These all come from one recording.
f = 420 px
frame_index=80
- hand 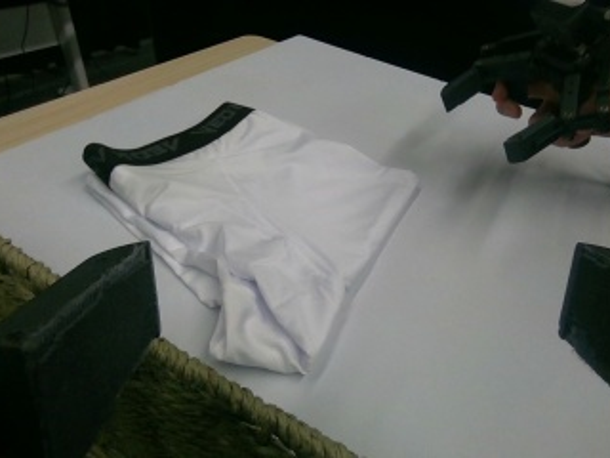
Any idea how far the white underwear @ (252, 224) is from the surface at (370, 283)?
Roughly 10.0cm
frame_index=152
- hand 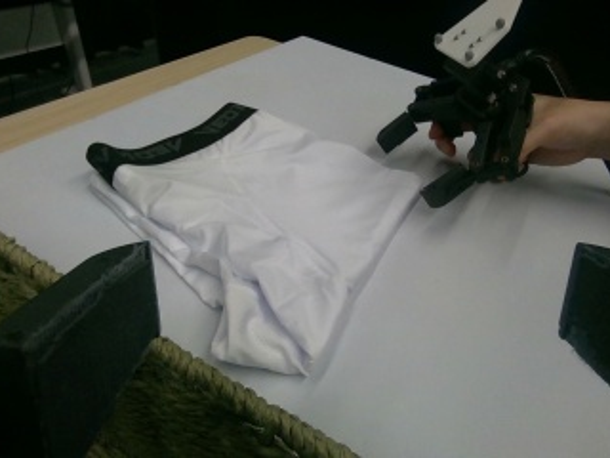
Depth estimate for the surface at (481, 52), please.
Roughly 29.5cm
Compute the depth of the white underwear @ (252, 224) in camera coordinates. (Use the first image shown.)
Roughly 31.9cm
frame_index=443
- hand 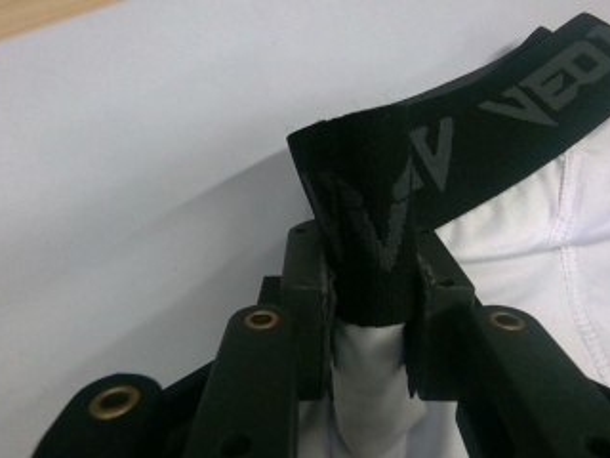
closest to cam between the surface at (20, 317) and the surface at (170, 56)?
The surface at (20, 317)
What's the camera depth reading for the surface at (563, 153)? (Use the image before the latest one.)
Roughly 36.7cm
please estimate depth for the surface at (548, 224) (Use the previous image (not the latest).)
Roughly 37.3cm
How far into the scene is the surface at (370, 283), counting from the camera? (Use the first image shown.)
Roughly 30.1cm
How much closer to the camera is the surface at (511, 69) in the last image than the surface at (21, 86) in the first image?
169.8cm
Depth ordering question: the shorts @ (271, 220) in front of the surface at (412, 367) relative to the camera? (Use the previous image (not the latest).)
No
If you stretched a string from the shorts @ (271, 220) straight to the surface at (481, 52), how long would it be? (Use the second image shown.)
Roughly 19.9cm
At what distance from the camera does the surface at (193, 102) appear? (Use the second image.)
Roughly 48.0cm
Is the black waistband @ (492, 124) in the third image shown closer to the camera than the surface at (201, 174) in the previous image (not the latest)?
Yes
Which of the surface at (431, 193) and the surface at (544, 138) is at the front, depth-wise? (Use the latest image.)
The surface at (431, 193)
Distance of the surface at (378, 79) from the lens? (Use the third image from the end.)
Roughly 58.4cm
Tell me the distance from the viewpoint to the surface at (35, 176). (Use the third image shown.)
Roughly 12.1cm
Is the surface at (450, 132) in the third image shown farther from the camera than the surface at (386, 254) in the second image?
No
